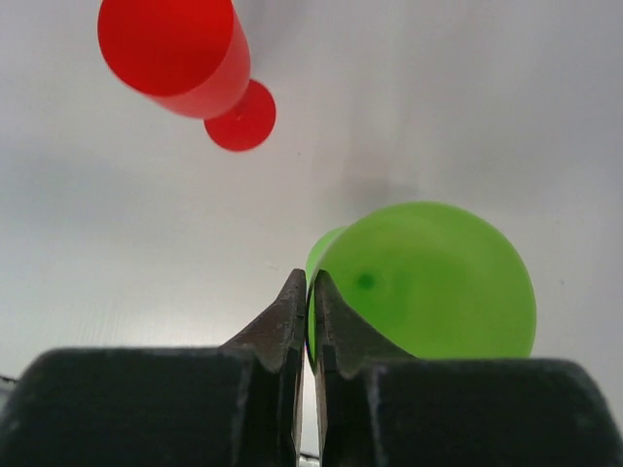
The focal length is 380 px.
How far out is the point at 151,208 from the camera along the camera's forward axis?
39.4 centimetres

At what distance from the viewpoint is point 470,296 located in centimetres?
16.6

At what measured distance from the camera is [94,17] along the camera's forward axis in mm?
401

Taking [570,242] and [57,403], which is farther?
[570,242]

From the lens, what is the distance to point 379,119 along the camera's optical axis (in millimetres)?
372

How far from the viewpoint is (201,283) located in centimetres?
38.8

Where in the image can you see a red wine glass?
(175, 49)

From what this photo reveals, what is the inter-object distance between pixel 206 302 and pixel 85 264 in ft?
0.458

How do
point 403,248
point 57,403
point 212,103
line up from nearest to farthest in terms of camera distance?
point 57,403, point 403,248, point 212,103

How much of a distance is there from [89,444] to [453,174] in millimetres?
376

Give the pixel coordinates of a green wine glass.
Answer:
[428, 282]

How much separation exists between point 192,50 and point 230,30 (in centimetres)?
2.5

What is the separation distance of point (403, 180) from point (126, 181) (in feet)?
0.937

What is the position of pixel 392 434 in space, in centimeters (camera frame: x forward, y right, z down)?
(3.0, 0.6, 1.6)

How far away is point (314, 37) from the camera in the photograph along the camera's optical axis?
0.379 meters

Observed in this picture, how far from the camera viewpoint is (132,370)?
0.033 meters

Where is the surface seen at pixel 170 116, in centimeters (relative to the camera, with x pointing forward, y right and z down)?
(39.3, -14.9, -12.2)

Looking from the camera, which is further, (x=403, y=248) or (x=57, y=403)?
(x=403, y=248)

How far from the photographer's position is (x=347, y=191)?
0.375 metres
